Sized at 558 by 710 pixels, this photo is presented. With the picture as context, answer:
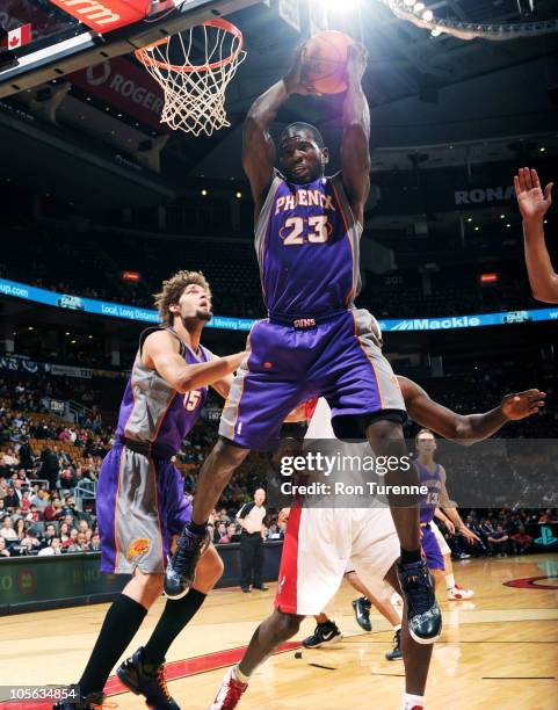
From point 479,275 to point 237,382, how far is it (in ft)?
102

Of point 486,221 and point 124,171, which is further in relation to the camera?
point 486,221

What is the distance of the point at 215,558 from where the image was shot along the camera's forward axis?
434 centimetres

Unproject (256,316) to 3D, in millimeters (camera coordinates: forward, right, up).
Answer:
(28516, -803, 1416)

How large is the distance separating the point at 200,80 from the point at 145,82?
16.1 m

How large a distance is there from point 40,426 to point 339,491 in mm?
14956

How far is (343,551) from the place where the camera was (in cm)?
468

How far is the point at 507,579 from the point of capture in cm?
1391

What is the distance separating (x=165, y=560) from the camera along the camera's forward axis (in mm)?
4055

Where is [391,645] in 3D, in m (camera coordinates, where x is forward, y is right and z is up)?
(6.83, 0.98, -2.54)

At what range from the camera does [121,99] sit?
2361cm

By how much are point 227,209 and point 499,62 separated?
11737mm

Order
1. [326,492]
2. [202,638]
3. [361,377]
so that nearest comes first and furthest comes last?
[361,377] → [326,492] → [202,638]

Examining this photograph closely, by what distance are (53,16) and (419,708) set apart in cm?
626

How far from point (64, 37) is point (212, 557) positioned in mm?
4659

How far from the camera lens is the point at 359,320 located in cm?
344

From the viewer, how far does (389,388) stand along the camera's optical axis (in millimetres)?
3283

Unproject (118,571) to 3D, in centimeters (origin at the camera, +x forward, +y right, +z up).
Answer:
(402, -82, -111)

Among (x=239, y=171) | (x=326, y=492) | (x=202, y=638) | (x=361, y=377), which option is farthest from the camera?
(x=239, y=171)

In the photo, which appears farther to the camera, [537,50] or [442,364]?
[442,364]

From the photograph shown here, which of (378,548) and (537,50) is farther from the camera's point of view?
(537,50)

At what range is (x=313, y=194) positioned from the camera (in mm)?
3627

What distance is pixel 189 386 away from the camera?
3865mm
